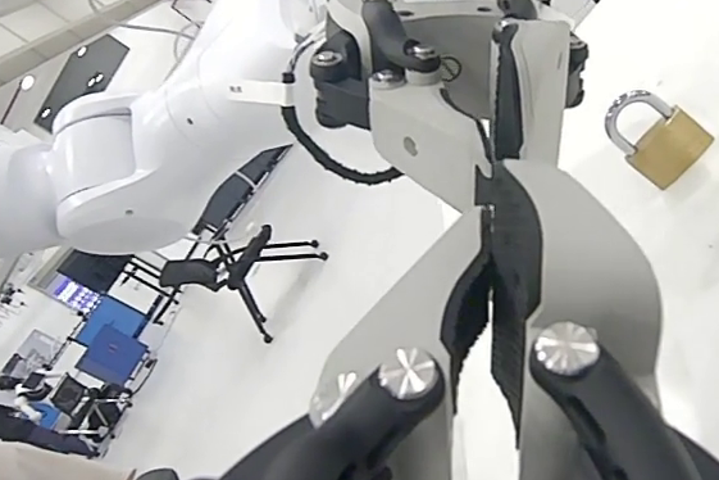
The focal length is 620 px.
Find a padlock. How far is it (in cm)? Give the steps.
Pixel: (664, 137)
Edges: (626, 160), (678, 108)
Span in pixels = √((678 − 626)² + (160 − 108)²) = 74 px
Actual span ≈ 4.2 cm
Distance from the camera = focal length × actual span ÷ span in pixels = 620 × 4.2 ÷ 74 = 35.2 cm
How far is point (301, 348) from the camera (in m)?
3.151
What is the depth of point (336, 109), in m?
0.211
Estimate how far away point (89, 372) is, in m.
4.662
